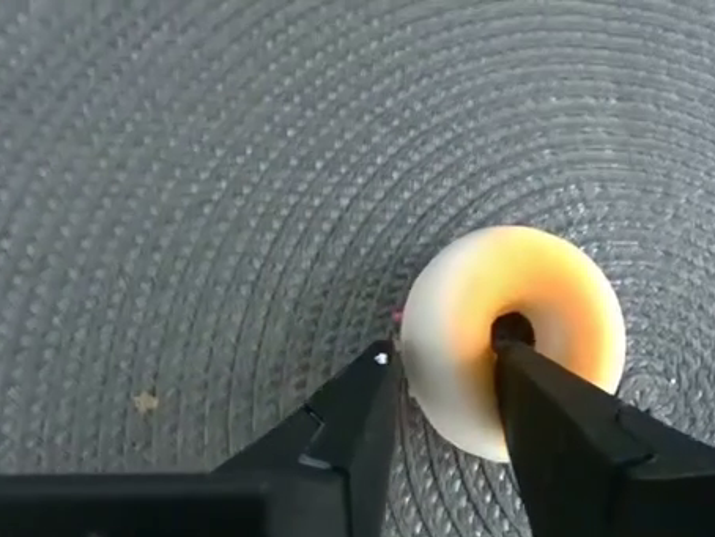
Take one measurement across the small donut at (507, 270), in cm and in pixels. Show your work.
True size ≈ 4.6 cm
Edge pixels: (413, 394), (603, 272)
Size in the image = √((603 - 413)² + (394 - 272)²) = 226 px
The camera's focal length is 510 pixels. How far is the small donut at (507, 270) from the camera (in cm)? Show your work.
Distance = focal length · true size / size in the image = 510 · 4.6 / 226 = 10.4 cm
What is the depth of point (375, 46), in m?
0.130
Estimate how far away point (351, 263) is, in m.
0.117
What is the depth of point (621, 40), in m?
0.142
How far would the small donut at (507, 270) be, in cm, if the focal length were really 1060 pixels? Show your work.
Distance = focal length · true size / size in the image = 1060 · 4.6 / 226 = 21.6 cm
